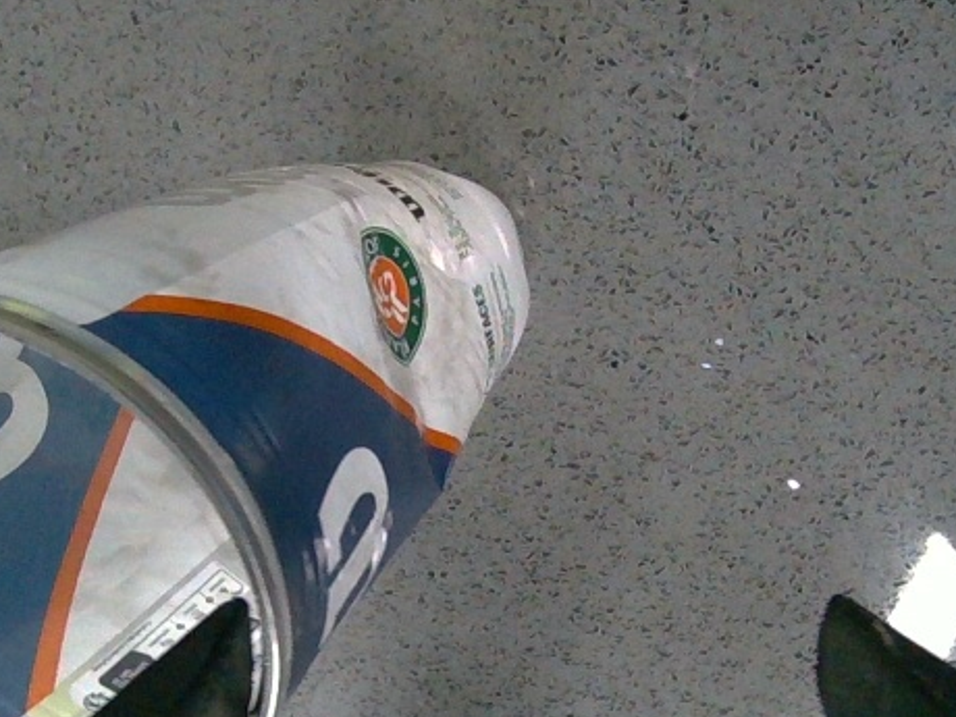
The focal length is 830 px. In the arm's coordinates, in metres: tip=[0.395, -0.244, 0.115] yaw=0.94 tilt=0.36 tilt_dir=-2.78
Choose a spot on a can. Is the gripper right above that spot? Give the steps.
Can: at (202, 445)
Going straight down, the gripper lands at: (646, 343)
Error right in the picture ≈ -0.036 m
Error up in the picture ≈ 0.023 m (measured parallel to the ground, though from here the point appears below the landing spot)
Picture right, in the arm's axes = (cos(yaw), sin(yaw)) = (cos(0.94), sin(0.94)) = (0.590, 0.808)
Picture up, in the arm's axes = (-sin(yaw), cos(yaw)) = (-0.808, 0.590)
Move = error right × picture right + error up × picture up = -0.036 × (0.590, 0.808) + 0.023 × (-0.808, 0.590) = (-0.040, -0.016) m
Target = tip + move = (0.395, -0.244) + (-0.040, -0.016) = (0.355, -0.260) m
Length of the move = √((-0.040)² + (-0.016)²) = 0.043 m
Lined up (within 0.02 m)? 0.043 ≥ 0.02, so no
